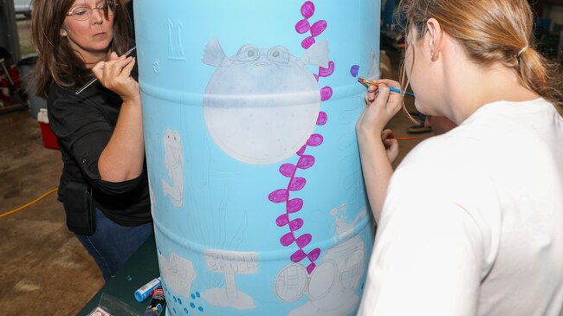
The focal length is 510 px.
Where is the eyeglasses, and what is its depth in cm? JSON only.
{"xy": [86, 12], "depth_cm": 151.6}
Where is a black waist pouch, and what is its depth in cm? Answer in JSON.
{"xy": [80, 208], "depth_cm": 154.1}
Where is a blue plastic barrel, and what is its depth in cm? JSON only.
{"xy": [256, 126], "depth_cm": 105.2}
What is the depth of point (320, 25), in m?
1.055
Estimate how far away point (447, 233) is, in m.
0.758
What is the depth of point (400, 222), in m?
0.781
